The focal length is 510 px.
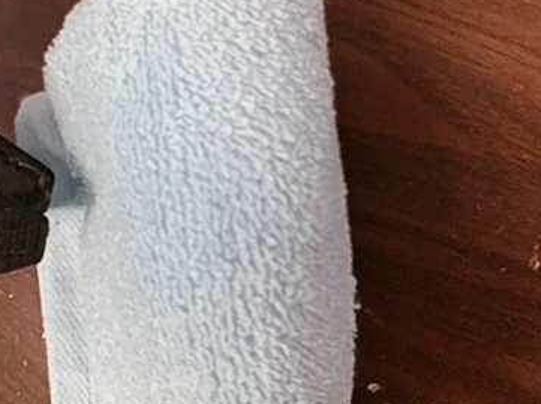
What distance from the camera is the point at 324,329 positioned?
7.7 cm

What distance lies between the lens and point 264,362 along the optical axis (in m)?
0.07

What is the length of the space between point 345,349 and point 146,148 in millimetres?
47

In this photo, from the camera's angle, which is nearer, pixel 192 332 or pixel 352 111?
pixel 192 332

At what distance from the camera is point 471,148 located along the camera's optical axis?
123 mm

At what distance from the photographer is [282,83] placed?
0.08 m

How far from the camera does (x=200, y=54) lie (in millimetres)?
80

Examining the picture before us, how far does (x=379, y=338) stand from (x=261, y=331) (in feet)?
0.21

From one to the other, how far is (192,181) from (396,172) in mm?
67

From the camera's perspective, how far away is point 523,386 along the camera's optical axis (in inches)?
4.55

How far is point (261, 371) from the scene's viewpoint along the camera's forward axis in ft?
0.24

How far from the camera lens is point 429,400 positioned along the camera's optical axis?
12.5 centimetres

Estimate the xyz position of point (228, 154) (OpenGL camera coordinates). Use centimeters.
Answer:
(-0.7, 0.7, -7.9)

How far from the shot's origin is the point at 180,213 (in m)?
0.08

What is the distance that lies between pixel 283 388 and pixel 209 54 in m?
0.05

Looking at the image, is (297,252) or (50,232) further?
(50,232)

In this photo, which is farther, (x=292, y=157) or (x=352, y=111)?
(x=352, y=111)

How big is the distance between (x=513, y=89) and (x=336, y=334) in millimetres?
83

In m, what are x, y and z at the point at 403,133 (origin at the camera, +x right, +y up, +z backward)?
(0.035, 0.018, -0.129)

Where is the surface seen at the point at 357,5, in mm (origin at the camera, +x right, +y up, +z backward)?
(24, 55, -134)

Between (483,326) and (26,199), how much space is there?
5.18 inches
